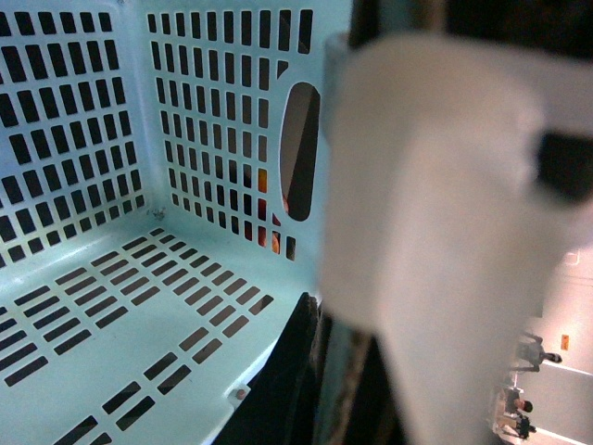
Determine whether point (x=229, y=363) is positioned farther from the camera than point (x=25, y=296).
no

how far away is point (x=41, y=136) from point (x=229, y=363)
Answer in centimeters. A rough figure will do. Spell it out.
twenty-two centimetres

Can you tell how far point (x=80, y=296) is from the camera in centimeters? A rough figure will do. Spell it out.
twenty-nine centimetres

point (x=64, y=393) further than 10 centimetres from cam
yes

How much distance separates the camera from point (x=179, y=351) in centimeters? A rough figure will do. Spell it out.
twenty-six centimetres

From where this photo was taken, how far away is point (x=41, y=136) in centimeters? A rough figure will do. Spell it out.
twenty-seven centimetres

